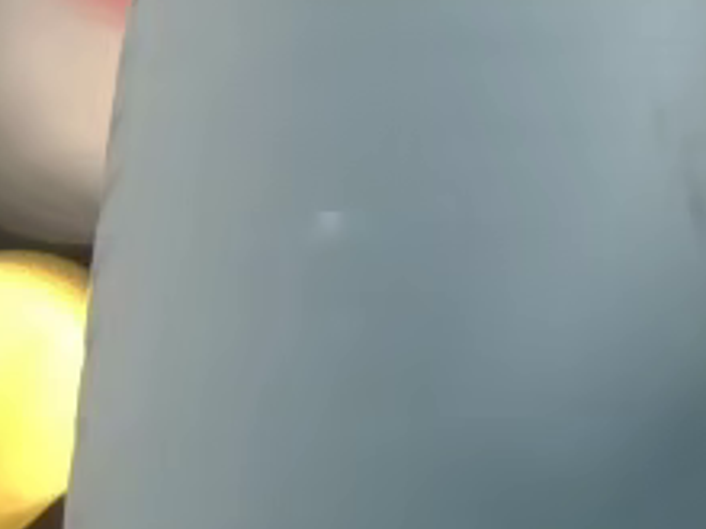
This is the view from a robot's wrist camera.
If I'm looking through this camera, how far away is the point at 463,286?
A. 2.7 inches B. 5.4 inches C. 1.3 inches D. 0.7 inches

A. 2.7 inches

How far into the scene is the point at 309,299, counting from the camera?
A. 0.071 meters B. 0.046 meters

A. 0.071 meters

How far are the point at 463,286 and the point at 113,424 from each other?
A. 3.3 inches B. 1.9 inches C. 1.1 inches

C. 1.1 inches

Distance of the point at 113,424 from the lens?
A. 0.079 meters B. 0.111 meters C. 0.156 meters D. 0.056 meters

A. 0.079 meters

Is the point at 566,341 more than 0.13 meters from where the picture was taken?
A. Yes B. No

B. No

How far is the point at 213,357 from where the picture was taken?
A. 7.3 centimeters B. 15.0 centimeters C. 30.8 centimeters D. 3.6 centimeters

A. 7.3 centimeters

